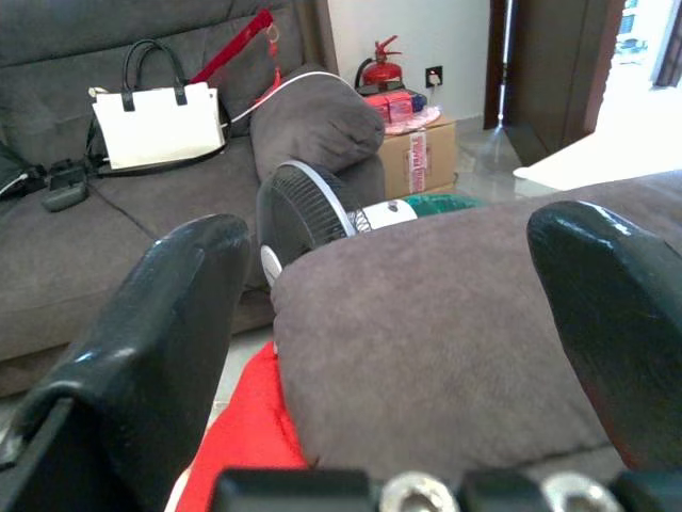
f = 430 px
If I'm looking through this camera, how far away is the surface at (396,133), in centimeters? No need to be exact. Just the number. 111
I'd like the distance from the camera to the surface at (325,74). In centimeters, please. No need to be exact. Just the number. 118
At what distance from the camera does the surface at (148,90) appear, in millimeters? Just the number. 1177
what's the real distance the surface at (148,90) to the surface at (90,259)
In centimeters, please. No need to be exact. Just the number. 54
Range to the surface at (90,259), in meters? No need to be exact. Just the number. 0.89
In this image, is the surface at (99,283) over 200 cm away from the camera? nope
